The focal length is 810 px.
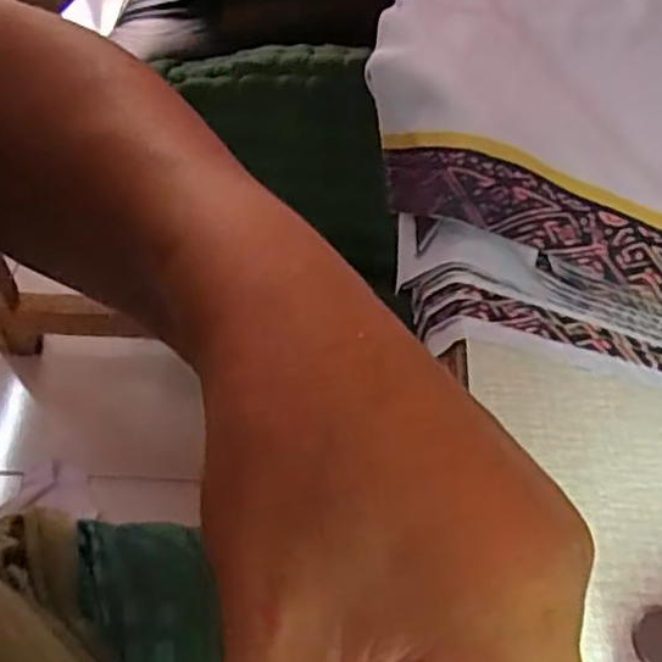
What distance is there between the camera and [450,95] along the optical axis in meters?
0.42

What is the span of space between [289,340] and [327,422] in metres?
0.02

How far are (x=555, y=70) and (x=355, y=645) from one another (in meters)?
0.36

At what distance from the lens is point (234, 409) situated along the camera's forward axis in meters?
0.18

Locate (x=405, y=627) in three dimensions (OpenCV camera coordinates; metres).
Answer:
(0.015, 0.057, 0.166)

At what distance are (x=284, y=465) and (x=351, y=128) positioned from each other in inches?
36.57

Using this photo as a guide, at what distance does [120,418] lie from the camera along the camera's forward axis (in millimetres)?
1261

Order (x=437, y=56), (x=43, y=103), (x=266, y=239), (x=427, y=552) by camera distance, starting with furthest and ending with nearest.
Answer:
(x=437, y=56) → (x=43, y=103) → (x=266, y=239) → (x=427, y=552)

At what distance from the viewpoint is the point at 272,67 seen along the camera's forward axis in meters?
1.17

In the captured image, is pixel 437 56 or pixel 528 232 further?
pixel 437 56

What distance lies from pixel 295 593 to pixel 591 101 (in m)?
0.36

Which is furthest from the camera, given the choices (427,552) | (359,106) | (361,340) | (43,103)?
(359,106)

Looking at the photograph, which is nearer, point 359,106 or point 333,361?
point 333,361

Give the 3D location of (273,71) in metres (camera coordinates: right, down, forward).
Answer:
(-0.085, -0.386, 1.161)

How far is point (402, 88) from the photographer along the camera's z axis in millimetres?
446

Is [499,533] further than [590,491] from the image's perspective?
No

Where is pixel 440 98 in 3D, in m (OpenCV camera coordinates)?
(0.061, -0.128, 0.429)

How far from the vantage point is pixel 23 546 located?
0.48m

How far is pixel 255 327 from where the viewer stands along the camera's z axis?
7.38 inches

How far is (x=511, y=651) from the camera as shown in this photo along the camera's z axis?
159 millimetres

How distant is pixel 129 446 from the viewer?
1.25 m

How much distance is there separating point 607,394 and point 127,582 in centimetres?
29.5

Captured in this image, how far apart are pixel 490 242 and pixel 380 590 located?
0.811 ft
